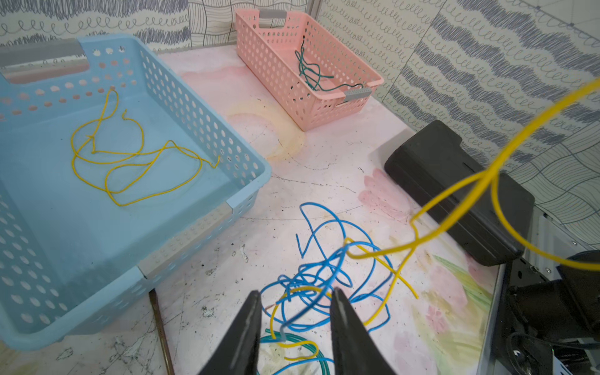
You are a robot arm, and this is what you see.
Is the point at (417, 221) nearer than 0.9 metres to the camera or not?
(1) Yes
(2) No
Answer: (1) Yes
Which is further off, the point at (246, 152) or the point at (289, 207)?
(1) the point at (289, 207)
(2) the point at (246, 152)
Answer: (1) the point at (289, 207)
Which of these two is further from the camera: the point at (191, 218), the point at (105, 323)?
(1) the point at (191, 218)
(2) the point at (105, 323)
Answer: (1) the point at (191, 218)
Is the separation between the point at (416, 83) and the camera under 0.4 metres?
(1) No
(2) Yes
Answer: (1) No
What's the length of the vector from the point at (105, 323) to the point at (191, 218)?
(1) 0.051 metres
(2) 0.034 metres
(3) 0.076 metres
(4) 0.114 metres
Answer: (4) 0.114 metres
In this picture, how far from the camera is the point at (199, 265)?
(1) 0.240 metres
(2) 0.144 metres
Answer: (1) 0.240 metres
